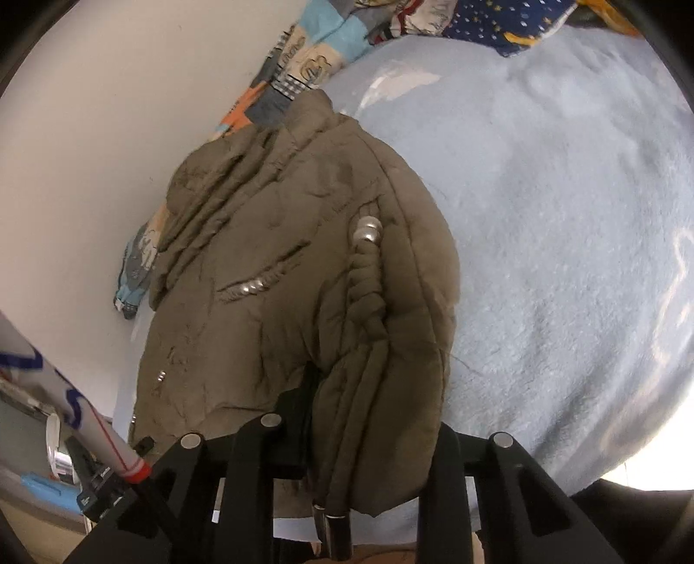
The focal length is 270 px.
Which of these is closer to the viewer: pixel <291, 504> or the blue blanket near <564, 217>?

the blue blanket near <564, 217>

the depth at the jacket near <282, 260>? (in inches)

7.2in

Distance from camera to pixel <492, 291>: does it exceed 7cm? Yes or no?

yes

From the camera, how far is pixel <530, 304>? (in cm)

10.3cm

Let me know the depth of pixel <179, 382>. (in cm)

23.9cm

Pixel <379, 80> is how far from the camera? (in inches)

12.4in

